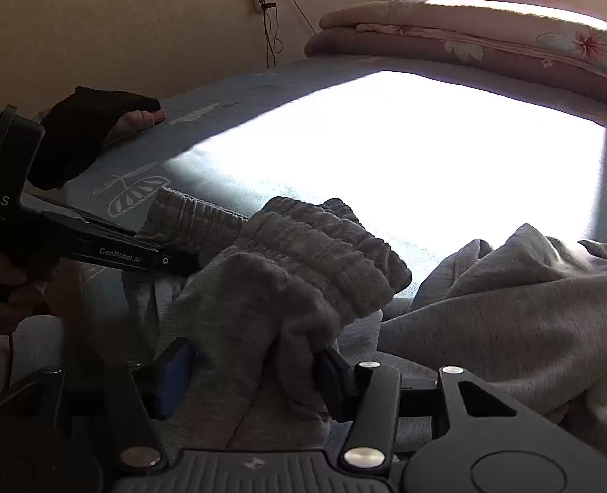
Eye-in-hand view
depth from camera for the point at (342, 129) ~58.1 centimetres
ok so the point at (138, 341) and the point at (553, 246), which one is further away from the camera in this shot The point at (138, 341)
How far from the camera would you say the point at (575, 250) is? ~21.5 centimetres
